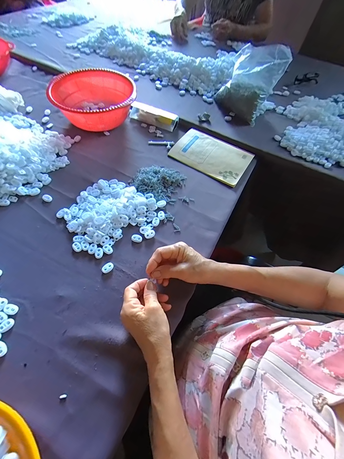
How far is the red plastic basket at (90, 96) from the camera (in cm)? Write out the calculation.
Edge pixels: (46, 97), (136, 97)
True span ≈ 26.3 cm
Span in the image = 136 - 46 = 90 px
Focal length ≈ 200 px
Depth = focal length × true span / span in the image = 200 × 26.3 / 90 = 58.4 cm
